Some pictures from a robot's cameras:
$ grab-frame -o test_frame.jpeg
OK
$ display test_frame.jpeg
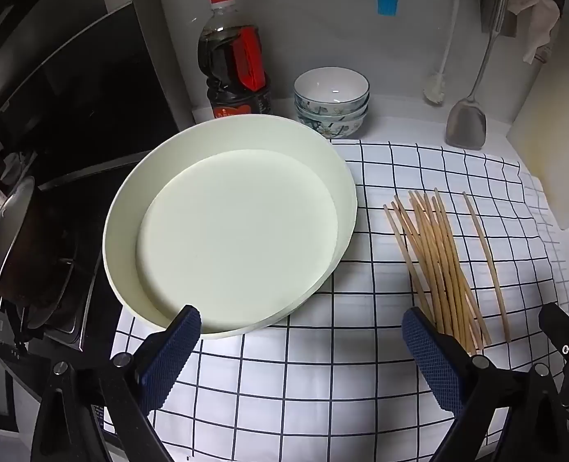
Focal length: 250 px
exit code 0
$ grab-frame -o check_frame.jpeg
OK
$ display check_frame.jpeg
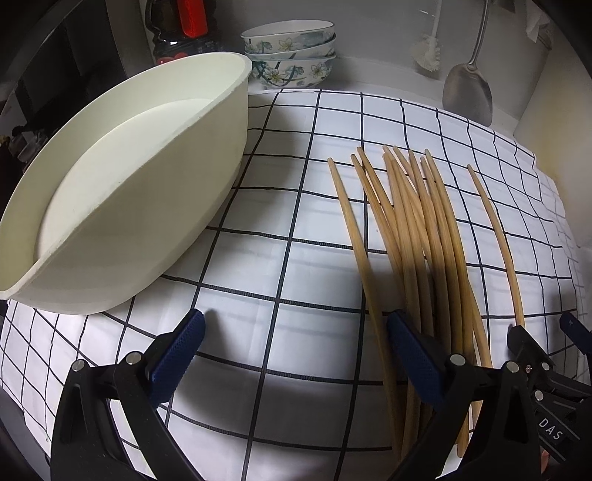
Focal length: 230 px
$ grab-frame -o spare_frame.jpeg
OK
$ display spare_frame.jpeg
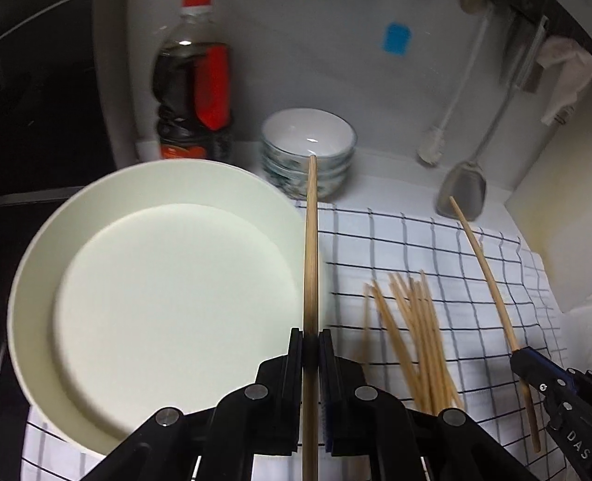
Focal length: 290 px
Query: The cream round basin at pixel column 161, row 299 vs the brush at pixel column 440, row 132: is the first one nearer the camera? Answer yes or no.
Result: yes
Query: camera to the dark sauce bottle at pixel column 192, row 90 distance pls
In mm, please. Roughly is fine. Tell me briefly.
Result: I'd estimate 265mm.
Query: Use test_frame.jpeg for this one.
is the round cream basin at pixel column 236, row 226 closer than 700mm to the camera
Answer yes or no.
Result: yes
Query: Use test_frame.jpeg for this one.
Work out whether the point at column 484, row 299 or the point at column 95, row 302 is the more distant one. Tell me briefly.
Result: The point at column 95, row 302, it's more distant.
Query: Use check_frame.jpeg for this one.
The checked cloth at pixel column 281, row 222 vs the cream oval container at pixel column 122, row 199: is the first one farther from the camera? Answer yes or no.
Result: yes
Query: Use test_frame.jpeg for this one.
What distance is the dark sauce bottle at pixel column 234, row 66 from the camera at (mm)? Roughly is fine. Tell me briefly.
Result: Depth: 289mm.
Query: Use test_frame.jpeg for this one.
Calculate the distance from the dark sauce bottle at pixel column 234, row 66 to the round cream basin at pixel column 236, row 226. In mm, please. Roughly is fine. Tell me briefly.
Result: That's roughly 221mm.
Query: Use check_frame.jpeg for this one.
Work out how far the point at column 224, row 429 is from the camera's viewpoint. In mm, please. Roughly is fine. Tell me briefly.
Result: Approximately 84mm.
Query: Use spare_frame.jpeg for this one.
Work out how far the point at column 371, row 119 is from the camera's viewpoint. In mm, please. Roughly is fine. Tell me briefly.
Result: About 400mm.
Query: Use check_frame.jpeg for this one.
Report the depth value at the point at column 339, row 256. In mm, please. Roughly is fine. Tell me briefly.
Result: That's 135mm.
